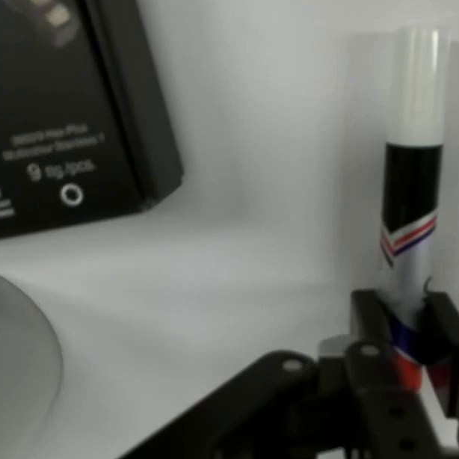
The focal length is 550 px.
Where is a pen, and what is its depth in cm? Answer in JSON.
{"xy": [419, 70], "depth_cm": 14.0}
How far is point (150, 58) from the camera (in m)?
0.149
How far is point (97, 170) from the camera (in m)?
0.130
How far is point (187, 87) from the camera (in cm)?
15.4
